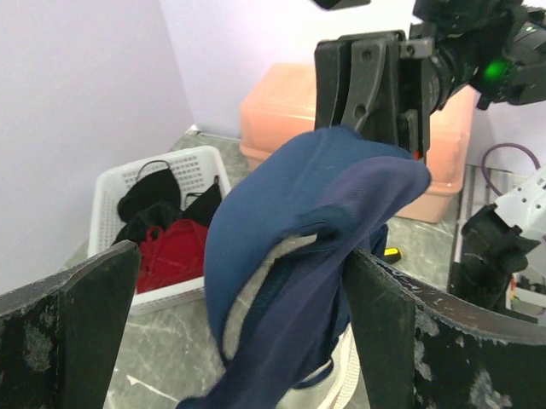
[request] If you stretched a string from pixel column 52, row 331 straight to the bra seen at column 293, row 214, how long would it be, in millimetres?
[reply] 79 millimetres.
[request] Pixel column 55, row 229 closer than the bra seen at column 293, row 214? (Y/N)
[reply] N.
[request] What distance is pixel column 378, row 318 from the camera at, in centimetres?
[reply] 10.7 centimetres.
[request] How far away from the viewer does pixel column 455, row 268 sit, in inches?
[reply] 25.0 inches.
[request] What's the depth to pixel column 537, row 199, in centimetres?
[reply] 49.4 centimetres.
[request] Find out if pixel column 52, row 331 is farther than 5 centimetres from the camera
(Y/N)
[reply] Y.
